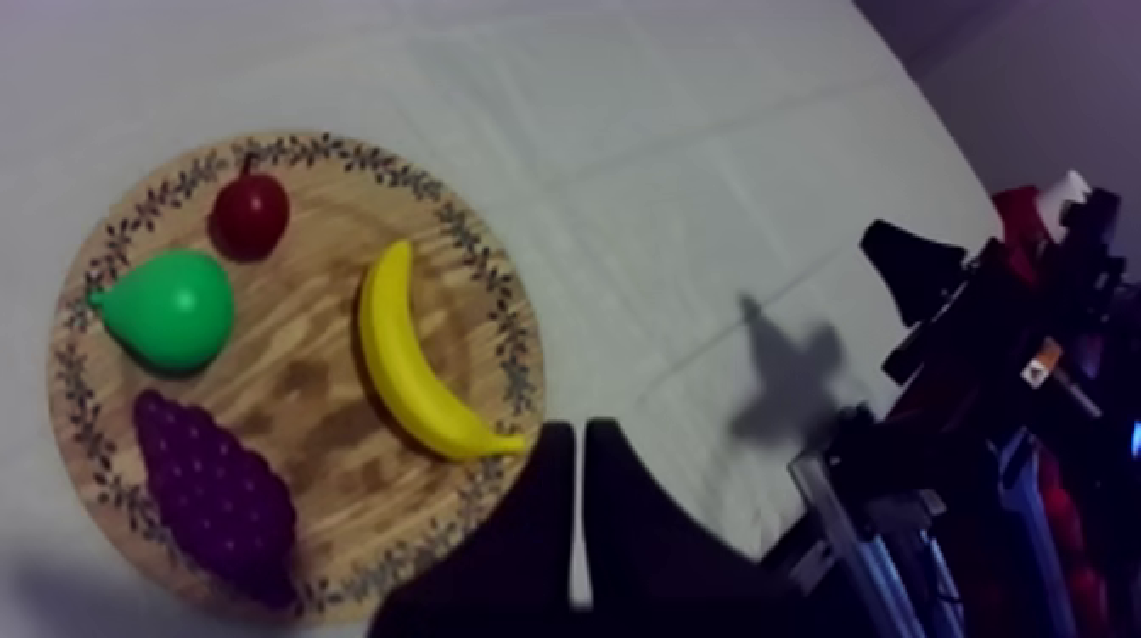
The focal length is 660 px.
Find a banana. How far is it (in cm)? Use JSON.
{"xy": [401, 360], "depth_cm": 38.8}
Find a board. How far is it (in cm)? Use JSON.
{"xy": [306, 365], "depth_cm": 39.6}
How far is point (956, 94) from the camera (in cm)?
136.0
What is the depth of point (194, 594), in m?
0.307
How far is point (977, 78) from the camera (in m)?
1.301
